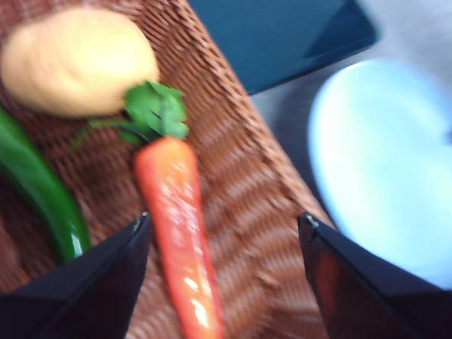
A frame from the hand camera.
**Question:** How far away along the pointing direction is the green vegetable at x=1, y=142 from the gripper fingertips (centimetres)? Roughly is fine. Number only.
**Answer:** 7

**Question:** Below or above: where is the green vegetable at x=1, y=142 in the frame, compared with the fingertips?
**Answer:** Above.

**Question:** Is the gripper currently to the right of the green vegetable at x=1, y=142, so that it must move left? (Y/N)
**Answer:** Y.

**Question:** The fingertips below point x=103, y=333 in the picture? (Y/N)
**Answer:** N.

